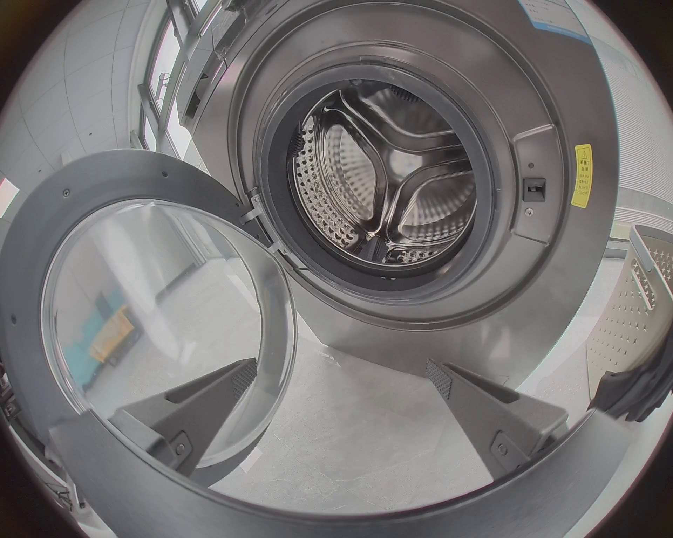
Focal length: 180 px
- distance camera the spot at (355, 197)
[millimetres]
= 502
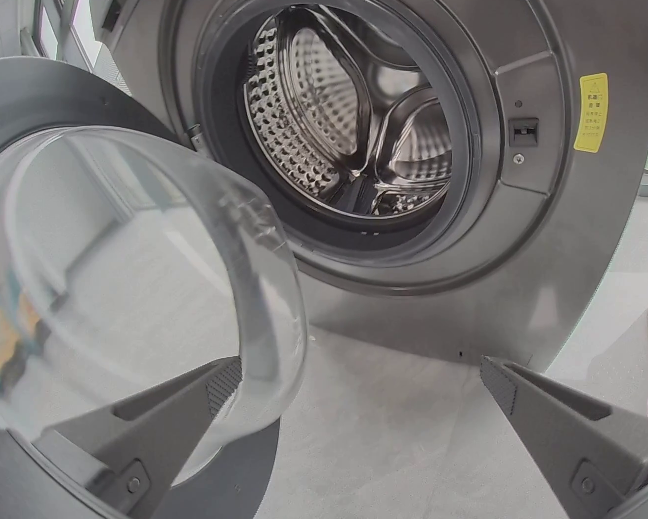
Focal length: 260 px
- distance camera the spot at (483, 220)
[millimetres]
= 205
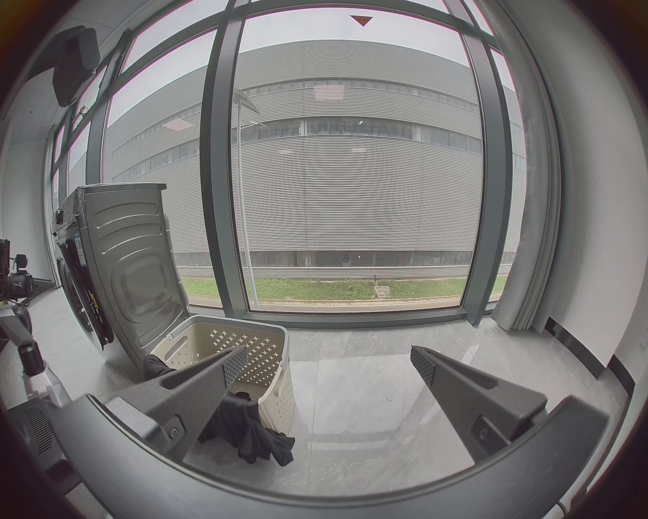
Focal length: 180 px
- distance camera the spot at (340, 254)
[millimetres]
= 918
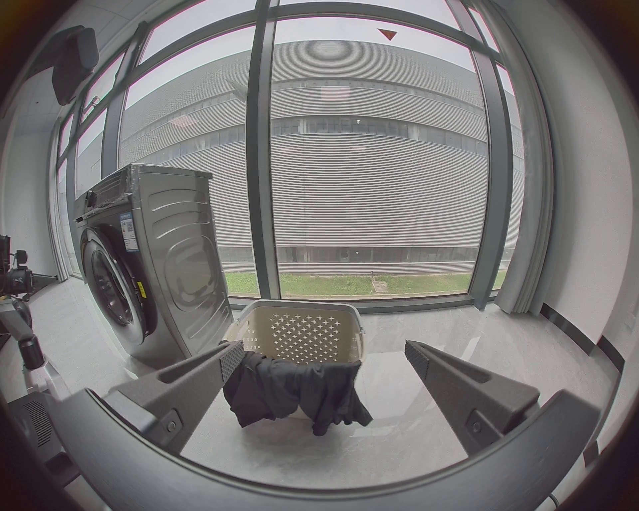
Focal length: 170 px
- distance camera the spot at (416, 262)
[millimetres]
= 1025
